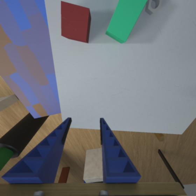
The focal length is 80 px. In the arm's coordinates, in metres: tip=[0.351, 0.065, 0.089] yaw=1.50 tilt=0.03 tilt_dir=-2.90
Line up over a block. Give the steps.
Block: at (124, 19)
Going straight down, the gripper lands at: (91, 86)
Offset right in the picture ≈ 0.052 m
Offset up in the picture ≈ 0.117 m
Picture right, in the arm's axes = (cos(yaw), sin(yaw)) = (cos(1.50), sin(1.50)) = (0.071, 0.997)
Picture up, in the arm's axes = (-sin(yaw), cos(yaw)) = (-0.997, 0.071)
Move = offset right × picture right + offset up × picture up = 0.052 × (0.071, 0.997) + 0.117 × (-0.997, 0.071) = (-0.113, 0.060) m
Goal = tip + move = (0.351, 0.065) + (-0.113, 0.060) = (0.238, 0.125) m
Length of the move = √((-0.113)² + 0.060²) = 0.128 m
Lined up already (within 0.02 m)? 0.128 ≥ 0.02, so no
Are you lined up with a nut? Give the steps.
Nut: at (149, 8)
Going straight down, the gripper lands at: (91, 86)
Offset right in the picture ≈ 0.093 m
Offset up in the picture ≈ 0.136 m
Picture right, in the arm's axes = (cos(yaw), sin(yaw)) = (cos(1.50), sin(1.50)) = (0.071, 0.997)
Picture up, in the arm's axes = (-sin(yaw), cos(yaw)) = (-0.997, 0.071)
Move = offset right × picture right + offset up × picture up = 0.093 × (0.071, 0.997) + 0.136 × (-0.997, 0.071) = (-0.129, 0.102) m
Goal = tip + move = (0.351, 0.065) + (-0.129, 0.102) = (0.222, 0.167) m
Length of the move = √((-0.129)² + 0.102²) = 0.164 m
Lined up (within 0.02 m)? 0.164 ≥ 0.02, so no
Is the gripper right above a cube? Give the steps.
Cube: at (75, 22)
Going straight down, the gripper lands at: (91, 86)
Offset right in the picture ≈ -0.020 m
Offset up in the picture ≈ 0.110 m
Picture right, in the arm's axes = (cos(yaw), sin(yaw)) = (cos(1.50), sin(1.50)) = (0.071, 0.997)
Picture up, in the arm's axes = (-sin(yaw), cos(yaw)) = (-0.997, 0.071)
Move = offset right × picture right + offset up × picture up = -0.020 × (0.071, 0.997) + 0.110 × (-0.997, 0.071) = (-0.111, -0.012) m
Goal = tip + move = (0.351, 0.065) + (-0.111, -0.012) = (0.240, 0.053) m
Length of the move = √((-0.111)² + (-0.012)²) = 0.112 m
Lined up (within 0.02 m)? 0.112 ≥ 0.02, so no
